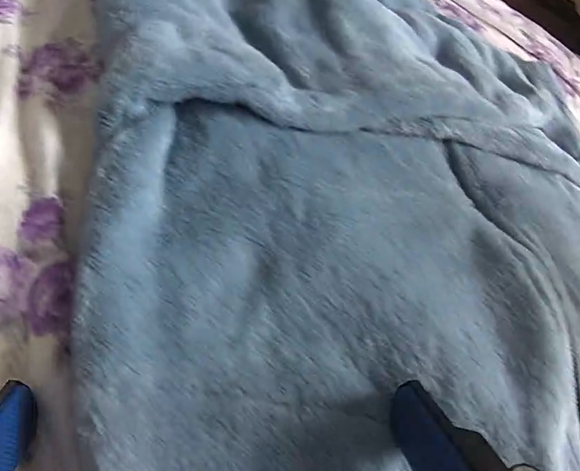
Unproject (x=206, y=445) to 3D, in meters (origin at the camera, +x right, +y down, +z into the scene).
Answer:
(-0.018, 0.048, 0.088)

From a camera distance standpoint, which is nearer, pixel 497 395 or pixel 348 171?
pixel 497 395

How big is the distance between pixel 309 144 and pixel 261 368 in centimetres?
8.8

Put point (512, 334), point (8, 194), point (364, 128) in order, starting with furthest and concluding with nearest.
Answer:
point (364, 128), point (512, 334), point (8, 194)

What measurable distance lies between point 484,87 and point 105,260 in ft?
0.770

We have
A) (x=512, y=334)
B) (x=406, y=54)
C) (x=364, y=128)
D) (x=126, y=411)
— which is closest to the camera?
(x=126, y=411)

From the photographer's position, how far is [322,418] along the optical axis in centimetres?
10.1

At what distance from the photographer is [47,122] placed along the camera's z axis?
0.131m

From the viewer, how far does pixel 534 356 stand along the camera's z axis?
12.8 centimetres

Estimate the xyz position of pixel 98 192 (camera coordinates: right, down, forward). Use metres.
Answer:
(-0.053, -0.013, 0.112)

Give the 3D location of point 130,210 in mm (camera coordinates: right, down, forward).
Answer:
(-43, -7, 112)

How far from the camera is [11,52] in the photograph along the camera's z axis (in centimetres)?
14.6

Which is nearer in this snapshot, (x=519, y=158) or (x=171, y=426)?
(x=171, y=426)

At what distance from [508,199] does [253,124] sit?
0.130 meters

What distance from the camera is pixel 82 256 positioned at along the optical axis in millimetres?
101

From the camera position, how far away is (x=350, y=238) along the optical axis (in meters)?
0.137

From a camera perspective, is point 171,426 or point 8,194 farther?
point 8,194

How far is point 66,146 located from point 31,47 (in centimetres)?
7.1

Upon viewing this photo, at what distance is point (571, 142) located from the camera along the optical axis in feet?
0.914

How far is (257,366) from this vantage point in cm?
10.4

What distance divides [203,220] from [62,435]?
0.072m

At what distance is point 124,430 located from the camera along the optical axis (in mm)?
82

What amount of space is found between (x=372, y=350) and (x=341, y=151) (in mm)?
79
